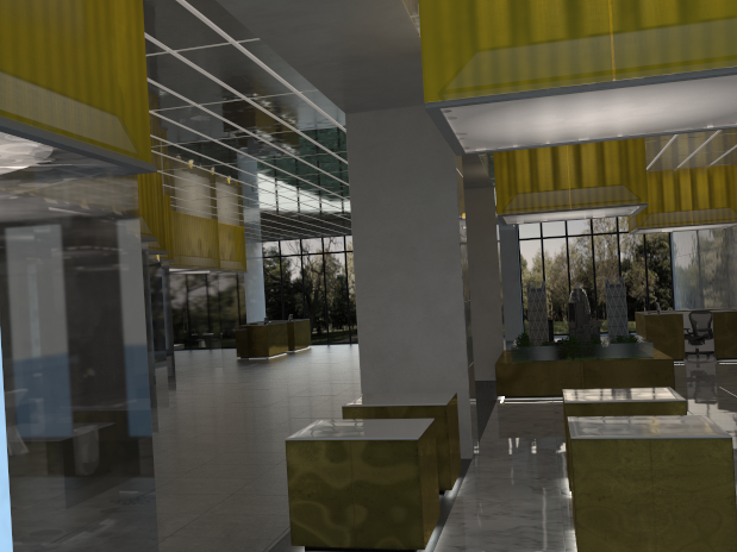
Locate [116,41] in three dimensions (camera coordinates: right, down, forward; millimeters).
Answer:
(-2309, -2180, 9194)

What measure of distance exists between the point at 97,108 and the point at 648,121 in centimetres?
577

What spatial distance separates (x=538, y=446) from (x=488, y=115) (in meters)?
8.08

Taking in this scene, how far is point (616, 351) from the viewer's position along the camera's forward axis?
937 inches

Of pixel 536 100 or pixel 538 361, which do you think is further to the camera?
pixel 538 361

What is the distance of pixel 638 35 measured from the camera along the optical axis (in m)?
8.94

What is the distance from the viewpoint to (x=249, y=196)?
32.4m

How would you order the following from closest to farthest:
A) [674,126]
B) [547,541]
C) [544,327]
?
[547,541]
[674,126]
[544,327]

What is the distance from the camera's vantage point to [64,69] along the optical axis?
807 centimetres

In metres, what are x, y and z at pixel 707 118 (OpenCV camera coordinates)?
(3.40, -1.61, 11.35)

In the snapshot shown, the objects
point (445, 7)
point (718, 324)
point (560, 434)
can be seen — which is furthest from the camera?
point (718, 324)

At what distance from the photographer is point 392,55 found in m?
12.5

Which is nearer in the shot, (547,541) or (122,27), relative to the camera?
(122,27)

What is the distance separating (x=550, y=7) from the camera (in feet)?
29.7

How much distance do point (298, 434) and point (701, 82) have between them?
4811mm

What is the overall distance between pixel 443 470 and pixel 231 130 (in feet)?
31.0

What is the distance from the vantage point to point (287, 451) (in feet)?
32.7

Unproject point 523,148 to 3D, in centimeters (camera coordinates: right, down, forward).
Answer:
(174, -147, 1236)

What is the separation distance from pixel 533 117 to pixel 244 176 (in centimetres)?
1756

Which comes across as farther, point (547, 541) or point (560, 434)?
point (560, 434)

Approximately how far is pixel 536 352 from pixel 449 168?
9257 millimetres

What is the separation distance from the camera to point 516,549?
10.2 m

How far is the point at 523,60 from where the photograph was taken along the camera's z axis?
9.08 meters
